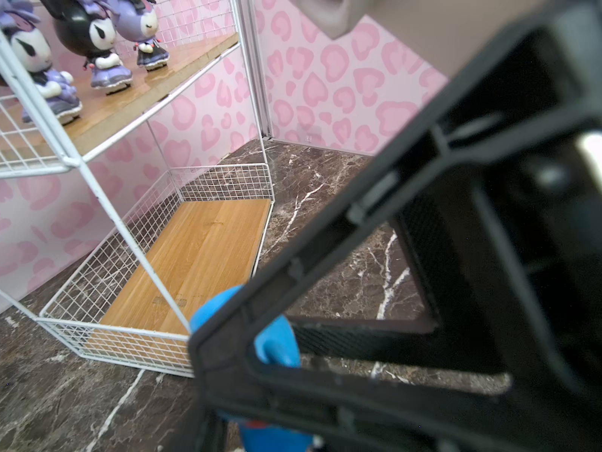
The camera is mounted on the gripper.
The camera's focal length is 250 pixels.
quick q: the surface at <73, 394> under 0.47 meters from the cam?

yes

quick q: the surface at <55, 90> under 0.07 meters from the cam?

no

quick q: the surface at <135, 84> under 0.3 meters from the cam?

yes

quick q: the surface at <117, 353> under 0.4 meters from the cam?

yes

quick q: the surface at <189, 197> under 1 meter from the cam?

yes

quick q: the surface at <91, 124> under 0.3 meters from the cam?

yes

